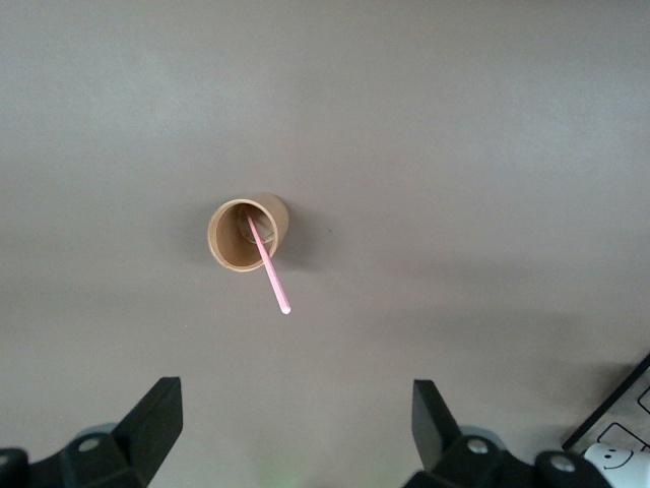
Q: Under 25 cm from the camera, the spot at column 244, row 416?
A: no
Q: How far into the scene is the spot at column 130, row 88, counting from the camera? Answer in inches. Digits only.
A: 20.4
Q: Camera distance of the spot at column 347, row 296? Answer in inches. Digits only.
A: 22.7
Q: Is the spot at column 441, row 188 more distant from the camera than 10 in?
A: yes
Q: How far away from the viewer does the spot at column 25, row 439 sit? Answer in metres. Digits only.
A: 0.632
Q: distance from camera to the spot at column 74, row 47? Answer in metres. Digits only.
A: 0.509
